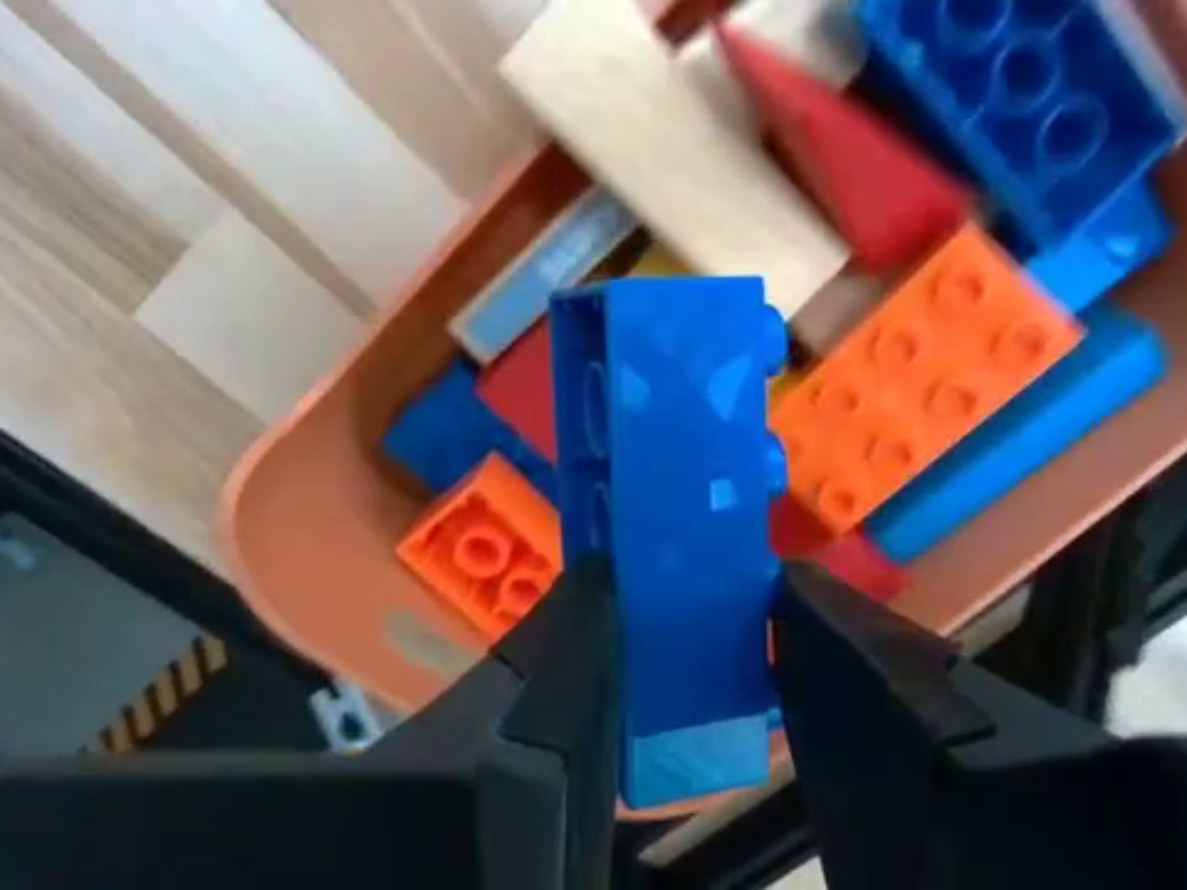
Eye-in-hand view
Facing the camera, which way do I nudge the long blue studded plastic brick at (1020, 82) so it gets nearer the long blue block at (668, 344), my left or right?
(A) left
(B) right
-> B
A list sorted from nearest to farthest from the camera puts the long blue studded plastic brick at (1020, 82) before the long blue block at (668, 344). Is that order correct or wrong?
(A) correct
(B) wrong
-> B
If rows were numbered upward starting from the bottom edge, which of the long blue studded plastic brick at (1020, 82) or the orange bar brick at (965, 334) would be in a higher-numbered row?
(A) the long blue studded plastic brick
(B) the orange bar brick
-> A
Which way, leftward or rightward in the camera's view, must the long blue studded plastic brick at (1020, 82) be slid to knock into the long blue block at (668, 344)?
(A) leftward
(B) rightward
-> A
